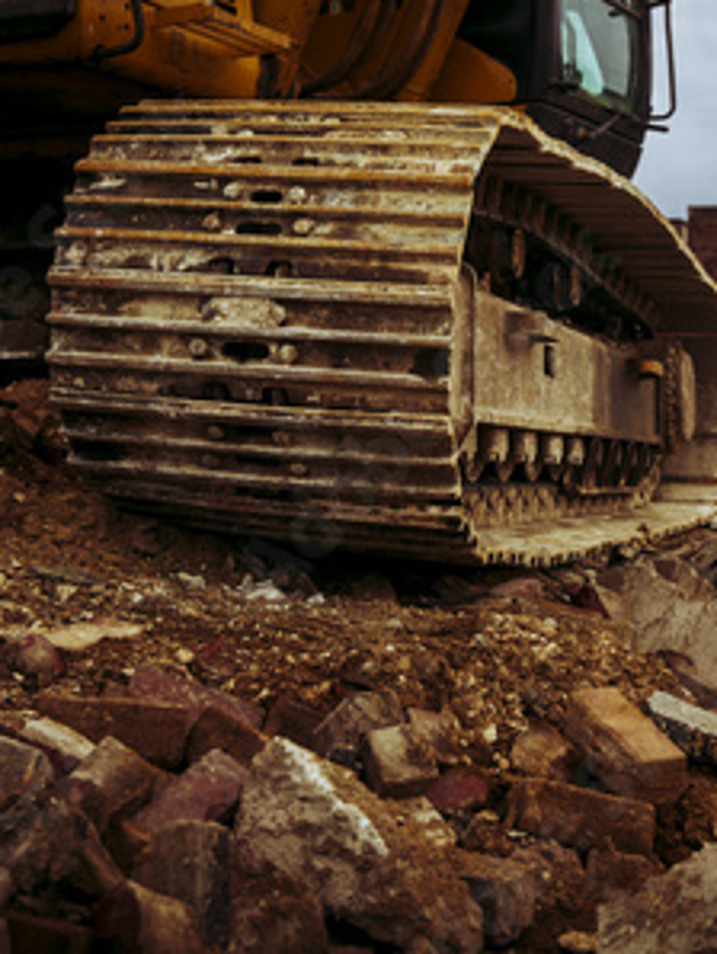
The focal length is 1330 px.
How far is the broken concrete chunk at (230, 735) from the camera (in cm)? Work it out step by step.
Edge pixels: (185, 739), (266, 739)
Actual size: about 19.4 cm
Apparent size = 266 - 185 = 81 px
Depth = focal length * actual size / apparent size = 1330 * 19.4 / 81 = 318.5 cm
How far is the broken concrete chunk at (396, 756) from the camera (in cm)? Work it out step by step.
Edge pixels: (362, 765), (438, 765)
Actual size: about 18.4 cm
Apparent size = 438 - 362 = 76 px
Depth = focal length * actual size / apparent size = 1330 * 18.4 / 76 = 322.0 cm
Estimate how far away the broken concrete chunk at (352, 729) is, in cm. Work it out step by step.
Edge pixels: (389, 692), (324, 758)
Actual size: about 23.3 cm
Apparent size = sqrt((389 - 324)^2 + (758 - 692)^2) = 93 px
Depth = focal length * actual size / apparent size = 1330 * 23.3 / 93 = 333.2 cm
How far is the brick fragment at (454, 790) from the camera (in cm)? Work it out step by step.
Edge pixels: (425, 792), (491, 792)
Actual size: about 16.4 cm
Apparent size = 491 - 425 = 66 px
Depth = focal length * actual size / apparent size = 1330 * 16.4 / 66 = 330.5 cm
